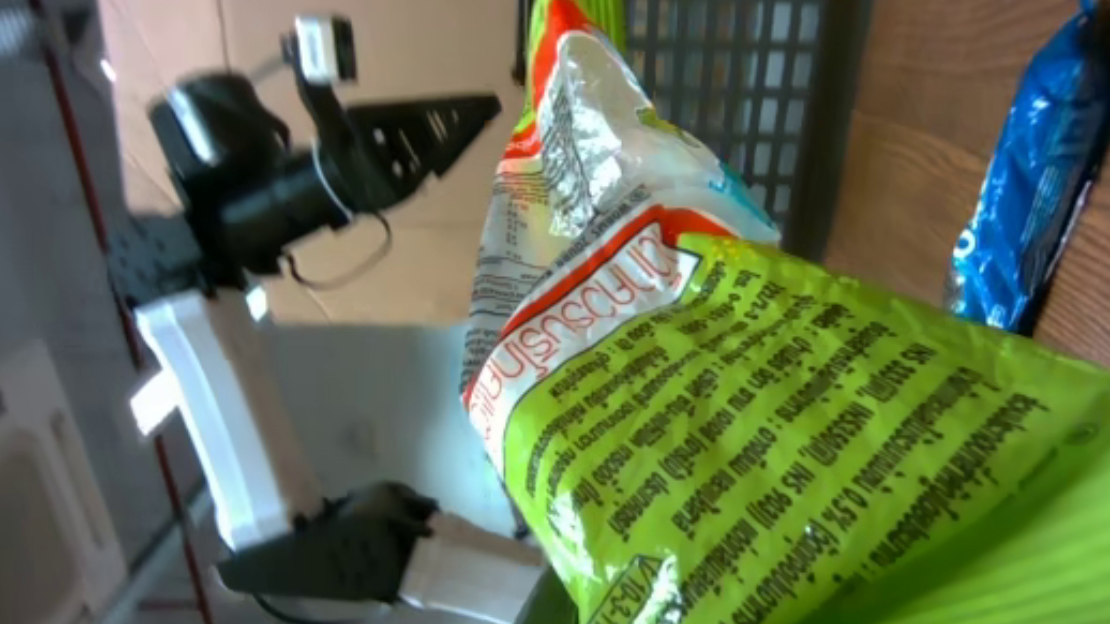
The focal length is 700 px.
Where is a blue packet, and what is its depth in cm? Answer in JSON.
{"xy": [1066, 110], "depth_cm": 28.9}
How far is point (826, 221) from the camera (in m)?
0.64
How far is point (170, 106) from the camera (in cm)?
47.8
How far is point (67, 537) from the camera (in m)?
1.98
